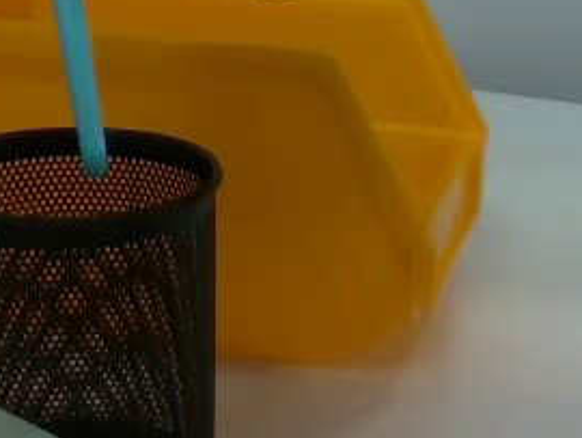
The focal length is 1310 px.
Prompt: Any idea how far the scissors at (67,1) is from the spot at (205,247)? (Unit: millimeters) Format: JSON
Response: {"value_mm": 76}

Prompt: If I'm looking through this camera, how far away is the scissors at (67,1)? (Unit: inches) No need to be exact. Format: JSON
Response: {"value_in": 14}

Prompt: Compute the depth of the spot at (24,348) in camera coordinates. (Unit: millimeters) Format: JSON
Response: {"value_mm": 337}

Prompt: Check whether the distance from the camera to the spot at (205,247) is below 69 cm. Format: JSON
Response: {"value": true}

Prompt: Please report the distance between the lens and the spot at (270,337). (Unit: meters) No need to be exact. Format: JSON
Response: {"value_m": 0.48}

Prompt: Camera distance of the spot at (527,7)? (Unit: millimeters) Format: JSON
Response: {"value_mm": 892}

